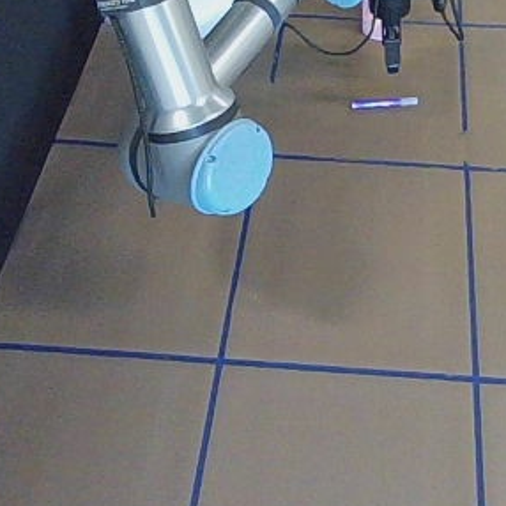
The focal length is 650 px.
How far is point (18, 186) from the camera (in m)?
1.340
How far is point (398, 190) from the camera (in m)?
1.211
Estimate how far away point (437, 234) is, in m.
1.156
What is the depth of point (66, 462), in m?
0.939
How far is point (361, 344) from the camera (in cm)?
103.5
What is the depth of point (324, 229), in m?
1.160
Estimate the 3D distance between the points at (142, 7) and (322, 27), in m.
0.820
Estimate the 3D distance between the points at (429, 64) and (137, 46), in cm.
81.6
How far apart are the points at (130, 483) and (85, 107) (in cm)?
73.3
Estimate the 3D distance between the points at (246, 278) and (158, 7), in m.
0.551
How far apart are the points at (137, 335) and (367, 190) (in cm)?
46.8
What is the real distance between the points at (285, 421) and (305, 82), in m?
0.685
